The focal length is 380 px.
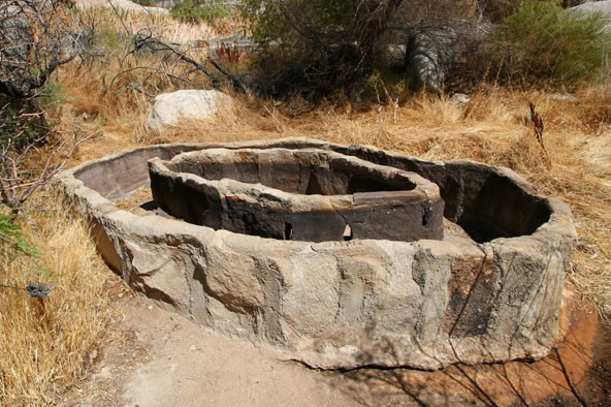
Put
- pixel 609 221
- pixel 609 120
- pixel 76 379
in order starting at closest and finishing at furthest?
pixel 76 379
pixel 609 221
pixel 609 120

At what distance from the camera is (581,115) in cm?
586

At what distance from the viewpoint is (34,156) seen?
16.2 ft

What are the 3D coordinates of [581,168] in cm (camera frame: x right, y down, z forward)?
(304, -39, 446)

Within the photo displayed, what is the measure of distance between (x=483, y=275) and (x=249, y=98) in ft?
20.5

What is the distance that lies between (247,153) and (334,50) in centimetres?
430

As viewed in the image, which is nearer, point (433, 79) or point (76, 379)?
point (76, 379)

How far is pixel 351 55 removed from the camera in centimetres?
752

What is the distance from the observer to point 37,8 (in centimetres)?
360

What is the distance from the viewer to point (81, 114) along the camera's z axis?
6812mm

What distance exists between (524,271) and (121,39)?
9.63m

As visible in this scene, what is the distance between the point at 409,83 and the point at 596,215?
4.21m

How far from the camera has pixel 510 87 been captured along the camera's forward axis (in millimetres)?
6827

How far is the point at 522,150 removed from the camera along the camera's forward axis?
15.3 ft

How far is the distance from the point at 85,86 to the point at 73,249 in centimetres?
583

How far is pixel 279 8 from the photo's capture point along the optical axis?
280 inches

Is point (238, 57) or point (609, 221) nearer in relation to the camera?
point (609, 221)

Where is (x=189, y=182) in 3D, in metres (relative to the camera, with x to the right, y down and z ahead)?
(-1.05, -0.19, 3.39)

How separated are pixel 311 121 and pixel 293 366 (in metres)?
5.14

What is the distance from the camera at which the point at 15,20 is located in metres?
4.42

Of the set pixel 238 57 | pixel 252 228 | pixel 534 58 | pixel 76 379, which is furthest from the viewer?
pixel 238 57

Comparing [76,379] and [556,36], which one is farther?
[556,36]

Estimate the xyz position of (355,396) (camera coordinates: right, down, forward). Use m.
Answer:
(0.26, 1.03, 2.12)
